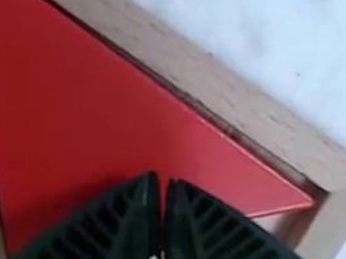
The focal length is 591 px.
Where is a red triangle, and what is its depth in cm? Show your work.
Location: (96, 123)
Edges: (5, 242), (137, 66)
Apparent size = sqrt((137 - 5)^2 + (242 - 66)^2) = 220 px
Real size: about 4.9 cm
Depth = focal length * real size / apparent size = 591 * 4.9 / 220 = 13.2 cm
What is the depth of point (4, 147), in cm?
13.0
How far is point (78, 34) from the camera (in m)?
0.130
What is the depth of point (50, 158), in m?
0.132
